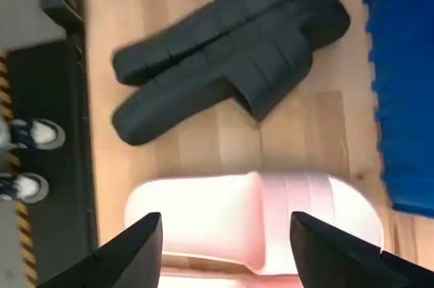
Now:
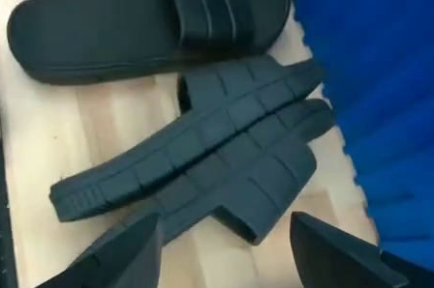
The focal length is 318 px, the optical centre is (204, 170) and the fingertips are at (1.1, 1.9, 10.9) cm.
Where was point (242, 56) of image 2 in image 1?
out of view
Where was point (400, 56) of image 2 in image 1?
out of view
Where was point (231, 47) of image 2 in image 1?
out of view
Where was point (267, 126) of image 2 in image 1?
[273, 16]
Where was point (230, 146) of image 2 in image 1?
[238, 30]
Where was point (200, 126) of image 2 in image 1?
[217, 13]
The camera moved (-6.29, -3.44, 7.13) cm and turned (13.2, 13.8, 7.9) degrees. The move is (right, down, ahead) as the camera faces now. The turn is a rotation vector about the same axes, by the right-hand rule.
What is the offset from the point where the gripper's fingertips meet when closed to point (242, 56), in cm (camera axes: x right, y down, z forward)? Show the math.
Match in image 1: out of view, so can't triangulate
Depth ≈ 30.7 cm
Right of the camera = (x − centre x) × depth ÷ focal length = (242 − 204) × 30.7 ÷ 318 = 3.7 cm
Down from the camera = (y − centre y) × depth ÷ focal length = (56 − 170) × 30.7 ÷ 318 = -11.0 cm
From the fingertips = (right, down, depth) − fingertips = (3.7, -11.0, 30.7) − (1.1, 1.9, 10.9) = (2.6, -12.9, 19.8) cm
Is that point where the fingertips would close? no
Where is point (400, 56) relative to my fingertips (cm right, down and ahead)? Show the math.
Match in image 1: out of view, so can't triangulate
Depth ≈ 22.7 cm
Right of the camera ≈ 14.2 cm
Down from the camera ≈ -8.3 cm
From the fingertips = (right, down, depth) − fingertips = (14.2, -8.3, 22.7) − (1.1, 1.9, 10.9) = (13.1, -10.2, 11.8) cm
Is that point where the fingertips would close? no
